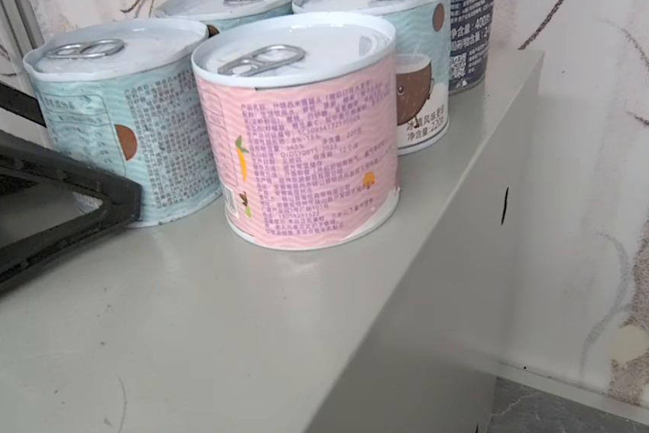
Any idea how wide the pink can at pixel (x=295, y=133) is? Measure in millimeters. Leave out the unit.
68

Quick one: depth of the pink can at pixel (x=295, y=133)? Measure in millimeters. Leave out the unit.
171

